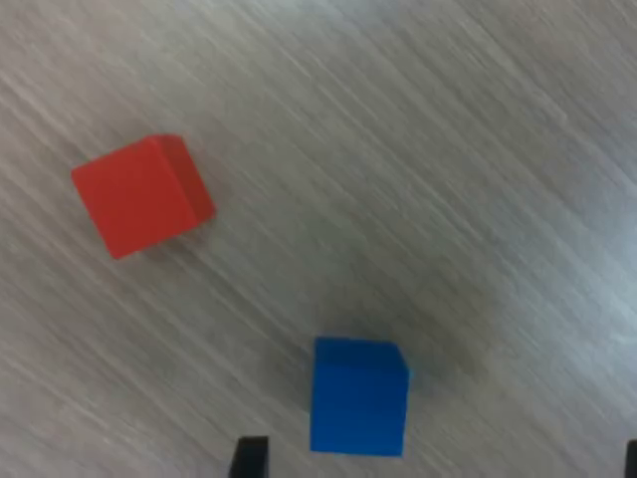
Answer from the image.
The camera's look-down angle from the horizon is 81 degrees.
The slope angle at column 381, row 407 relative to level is 2 degrees.
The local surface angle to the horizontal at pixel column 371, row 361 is 89 degrees.
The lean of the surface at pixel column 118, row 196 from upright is 88 degrees.
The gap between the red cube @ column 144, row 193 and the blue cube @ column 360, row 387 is 4.8 cm.
